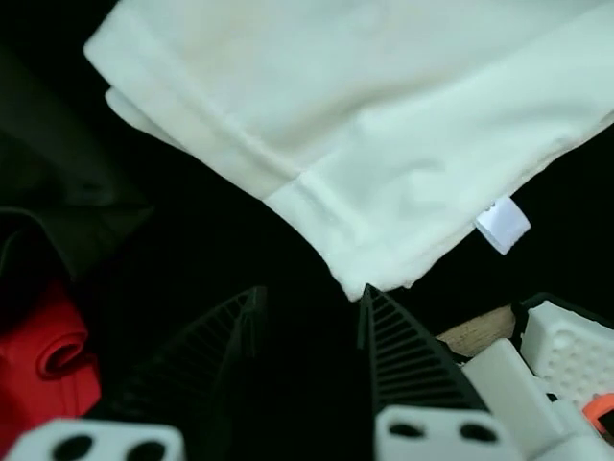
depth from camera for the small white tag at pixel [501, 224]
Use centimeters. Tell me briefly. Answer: Depth: 17.9cm.
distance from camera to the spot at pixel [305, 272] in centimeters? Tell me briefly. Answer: Roughly 19.7cm.
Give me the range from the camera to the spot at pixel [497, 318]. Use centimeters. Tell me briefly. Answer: 20.4cm or so.
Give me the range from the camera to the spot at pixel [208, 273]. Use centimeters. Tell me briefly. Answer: The depth is 19.8cm.
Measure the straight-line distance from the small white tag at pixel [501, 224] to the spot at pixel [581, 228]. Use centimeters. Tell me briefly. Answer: Looks like 3.7cm.
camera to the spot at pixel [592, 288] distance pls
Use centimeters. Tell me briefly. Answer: It's about 19.7cm away.
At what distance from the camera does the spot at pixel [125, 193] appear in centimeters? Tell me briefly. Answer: That's 18.2cm.
